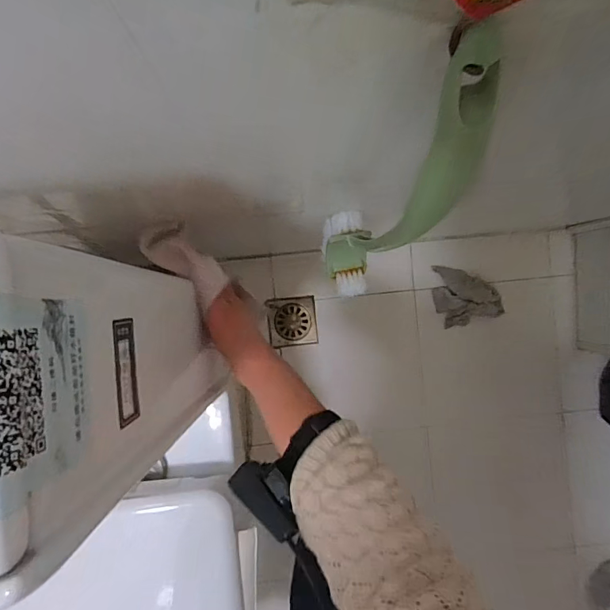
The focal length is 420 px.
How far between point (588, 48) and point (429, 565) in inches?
36.81

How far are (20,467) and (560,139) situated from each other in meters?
1.03

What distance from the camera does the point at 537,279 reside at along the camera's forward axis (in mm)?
934

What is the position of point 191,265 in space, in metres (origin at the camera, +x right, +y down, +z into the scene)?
(-0.111, -0.038, 0.404)

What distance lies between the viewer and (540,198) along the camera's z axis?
905 millimetres

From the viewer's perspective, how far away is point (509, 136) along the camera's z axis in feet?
2.97

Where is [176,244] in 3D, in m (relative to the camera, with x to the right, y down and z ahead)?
(-0.125, -0.059, 0.405)

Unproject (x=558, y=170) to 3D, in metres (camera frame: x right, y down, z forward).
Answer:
(0.534, -0.283, 0.875)

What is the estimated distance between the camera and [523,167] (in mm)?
914

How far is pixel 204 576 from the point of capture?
704 mm

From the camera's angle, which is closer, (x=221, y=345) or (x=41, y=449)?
(x=41, y=449)

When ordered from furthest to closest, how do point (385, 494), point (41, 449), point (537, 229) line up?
point (537, 229), point (385, 494), point (41, 449)

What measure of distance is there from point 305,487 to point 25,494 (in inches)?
9.03

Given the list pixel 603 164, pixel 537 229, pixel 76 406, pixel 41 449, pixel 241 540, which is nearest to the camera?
pixel 41 449

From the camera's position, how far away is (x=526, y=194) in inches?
36.14

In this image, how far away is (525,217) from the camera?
36.66 inches

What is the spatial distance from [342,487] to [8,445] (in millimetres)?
242

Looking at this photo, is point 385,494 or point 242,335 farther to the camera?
point 242,335

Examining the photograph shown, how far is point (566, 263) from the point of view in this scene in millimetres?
903

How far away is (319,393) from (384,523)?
590 millimetres

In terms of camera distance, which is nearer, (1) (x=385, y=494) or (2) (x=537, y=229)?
(1) (x=385, y=494)

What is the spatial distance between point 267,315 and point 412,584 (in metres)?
0.66

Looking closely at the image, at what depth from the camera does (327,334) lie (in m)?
0.89
